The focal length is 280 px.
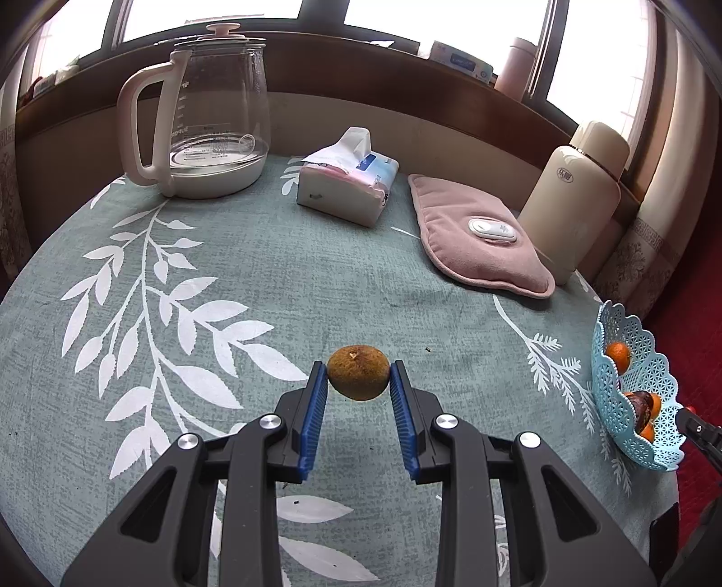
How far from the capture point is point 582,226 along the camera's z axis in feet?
0.899

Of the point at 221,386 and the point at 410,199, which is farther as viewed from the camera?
the point at 410,199

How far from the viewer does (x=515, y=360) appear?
201 mm

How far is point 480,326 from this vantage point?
0.724 feet

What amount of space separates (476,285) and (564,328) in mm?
133

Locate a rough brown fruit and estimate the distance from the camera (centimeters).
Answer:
[358, 372], 11.1 centimeters

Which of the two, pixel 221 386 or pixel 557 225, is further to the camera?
pixel 557 225

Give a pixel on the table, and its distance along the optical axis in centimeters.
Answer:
[253, 280], 19.2 centimeters

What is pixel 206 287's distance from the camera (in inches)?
7.00

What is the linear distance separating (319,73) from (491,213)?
13.68 inches

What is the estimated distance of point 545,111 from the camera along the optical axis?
45.4 centimetres

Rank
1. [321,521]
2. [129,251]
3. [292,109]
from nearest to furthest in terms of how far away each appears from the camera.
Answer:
1. [321,521]
2. [129,251]
3. [292,109]

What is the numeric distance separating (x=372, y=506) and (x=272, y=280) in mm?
161

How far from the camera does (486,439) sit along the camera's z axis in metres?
0.071

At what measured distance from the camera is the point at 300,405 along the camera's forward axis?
0.089m

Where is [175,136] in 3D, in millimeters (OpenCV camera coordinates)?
(-216, -192, 234)

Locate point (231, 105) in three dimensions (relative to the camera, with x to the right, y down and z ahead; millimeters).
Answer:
(-141, -214, 231)

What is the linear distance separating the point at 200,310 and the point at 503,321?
248mm

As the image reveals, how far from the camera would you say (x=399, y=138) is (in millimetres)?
431
